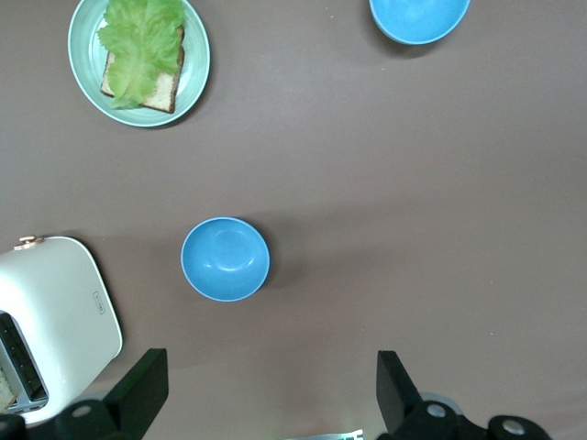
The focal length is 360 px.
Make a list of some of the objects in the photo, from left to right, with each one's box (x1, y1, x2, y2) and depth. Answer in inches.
- white toaster: [0, 236, 122, 424]; 18.9 in
- light green plate: [68, 0, 210, 127]; 20.5 in
- green lettuce leaf: [98, 0, 184, 108]; 19.6 in
- bread slice: [101, 28, 184, 114]; 20.7 in
- blue bowl: [181, 217, 270, 302]; 23.1 in

